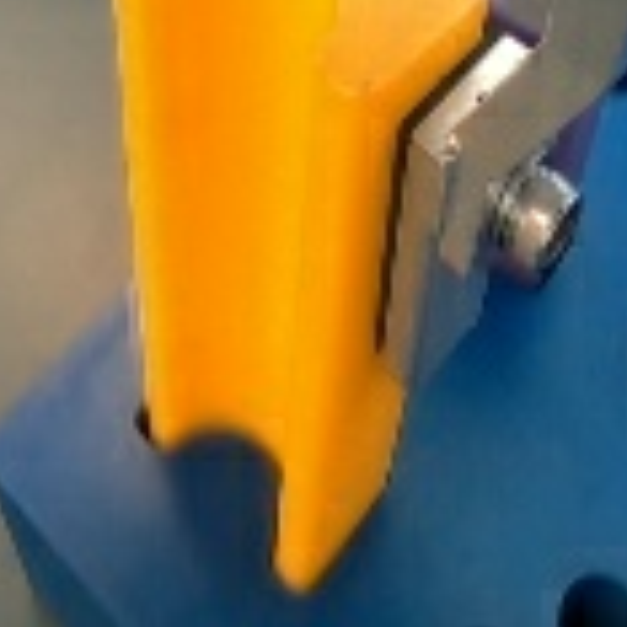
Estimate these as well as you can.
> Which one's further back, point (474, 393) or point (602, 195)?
point (602, 195)
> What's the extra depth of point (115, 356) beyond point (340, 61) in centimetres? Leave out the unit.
8.1
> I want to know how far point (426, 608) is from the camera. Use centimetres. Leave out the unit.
16.2
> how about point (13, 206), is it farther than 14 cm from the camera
Yes.
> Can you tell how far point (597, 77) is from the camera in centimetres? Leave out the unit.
10.4
